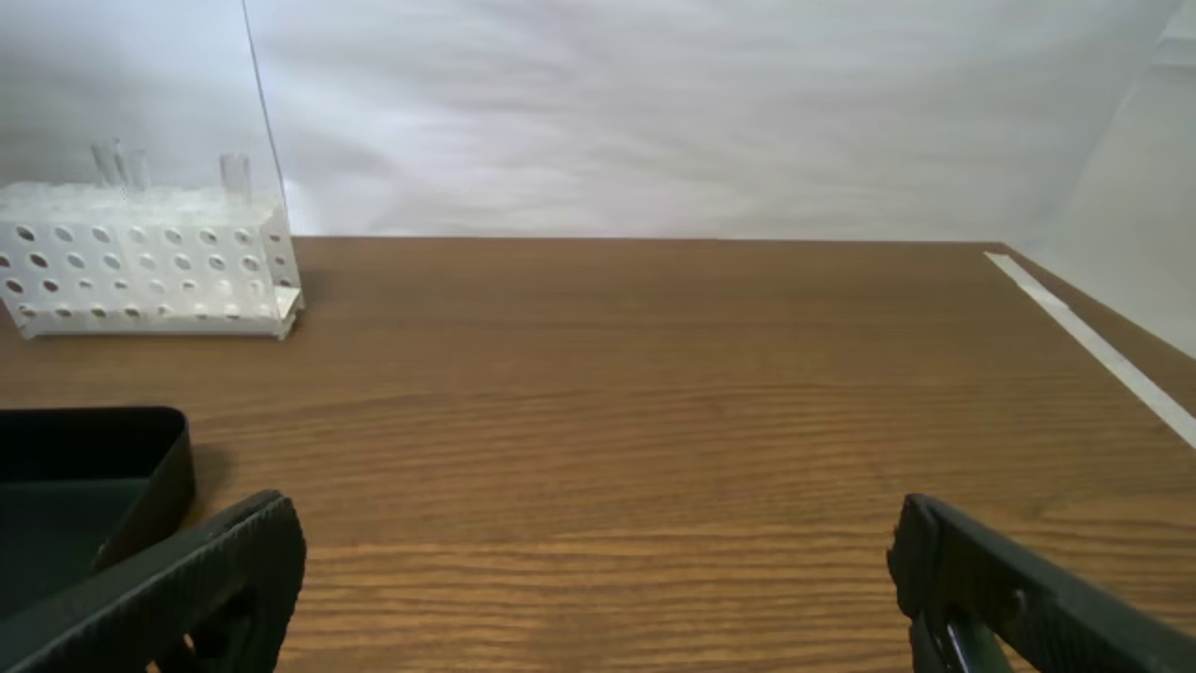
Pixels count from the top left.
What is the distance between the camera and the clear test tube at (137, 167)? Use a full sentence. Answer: The picture puts the clear test tube at (137, 167) at a depth of 55.0 cm.
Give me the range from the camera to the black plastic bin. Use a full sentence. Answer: The picture puts the black plastic bin at a depth of 31.9 cm.
